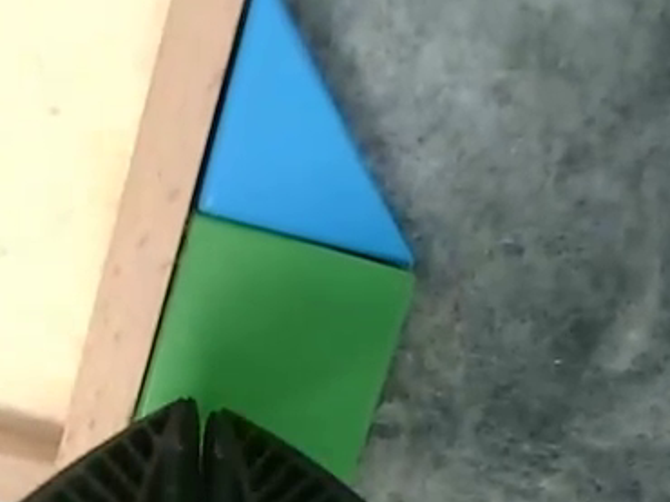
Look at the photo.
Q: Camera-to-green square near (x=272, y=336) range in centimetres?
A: About 12.4 cm.
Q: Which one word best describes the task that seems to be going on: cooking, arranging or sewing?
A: Arranging
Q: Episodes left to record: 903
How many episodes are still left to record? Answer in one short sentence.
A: There are 903 episodes left to record.
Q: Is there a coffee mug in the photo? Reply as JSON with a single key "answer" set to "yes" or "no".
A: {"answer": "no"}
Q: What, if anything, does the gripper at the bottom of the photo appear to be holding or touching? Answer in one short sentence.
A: The gripper's closed fingers are over the green piece, and nothing can be seen held between them.
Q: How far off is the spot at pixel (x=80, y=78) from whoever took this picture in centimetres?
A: About 12.2 cm.
